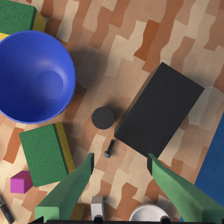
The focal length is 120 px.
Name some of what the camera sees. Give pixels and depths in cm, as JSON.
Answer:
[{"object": "box", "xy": [157, 111], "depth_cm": 16.7}, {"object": "block", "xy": [97, 206], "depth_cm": 22.7}, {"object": "cube", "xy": [21, 182], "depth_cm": 22.2}, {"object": "bowl", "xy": [147, 213], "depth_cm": 24.0}, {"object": "bolt", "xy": [109, 149], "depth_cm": 23.2}, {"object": "cap", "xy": [103, 118], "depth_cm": 21.4}]

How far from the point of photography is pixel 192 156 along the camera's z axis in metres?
0.24

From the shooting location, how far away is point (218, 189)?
0.84 metres

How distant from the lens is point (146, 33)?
234mm

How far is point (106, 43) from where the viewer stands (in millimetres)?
238

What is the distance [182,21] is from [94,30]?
6.95 inches

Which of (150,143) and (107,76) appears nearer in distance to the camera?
(150,143)

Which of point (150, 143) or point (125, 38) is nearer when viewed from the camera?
point (150, 143)

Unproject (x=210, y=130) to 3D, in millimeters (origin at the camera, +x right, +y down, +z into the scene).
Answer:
(198, 38, 234)

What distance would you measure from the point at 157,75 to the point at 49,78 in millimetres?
208

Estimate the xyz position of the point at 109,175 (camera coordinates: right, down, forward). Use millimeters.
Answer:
(-5, 133, 245)

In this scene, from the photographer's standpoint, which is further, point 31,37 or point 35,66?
point 35,66

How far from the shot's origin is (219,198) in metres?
0.84

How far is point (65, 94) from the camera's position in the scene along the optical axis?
238 mm

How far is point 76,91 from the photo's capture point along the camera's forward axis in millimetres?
243

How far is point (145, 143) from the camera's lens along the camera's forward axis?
16.9 centimetres

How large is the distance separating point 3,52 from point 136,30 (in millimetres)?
245

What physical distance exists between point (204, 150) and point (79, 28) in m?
0.36
